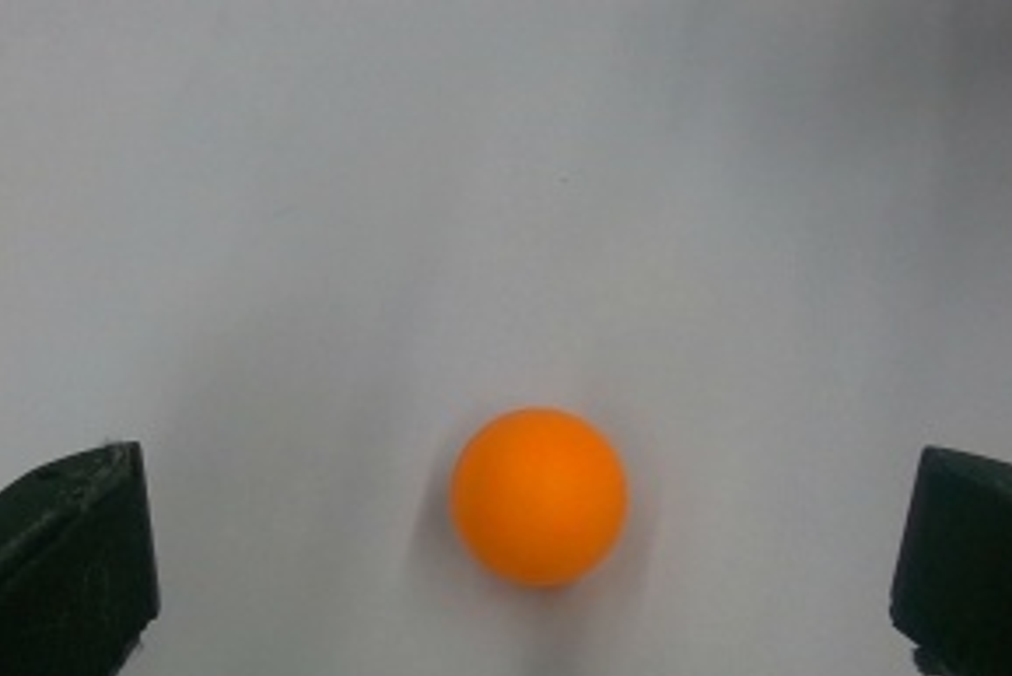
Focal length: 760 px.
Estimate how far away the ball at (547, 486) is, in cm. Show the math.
Real size ≈ 3.9 cm
Opposite edges: (475, 559), (601, 433)
Apparent size = sqrt((601 - 475)^2 + (559 - 433)^2) = 178 px
Distance from the camera = focal length * real size / apparent size = 760 * 3.9 / 178 = 16.7 cm
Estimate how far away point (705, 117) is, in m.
0.233
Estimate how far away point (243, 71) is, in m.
0.267
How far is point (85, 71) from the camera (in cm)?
27.9
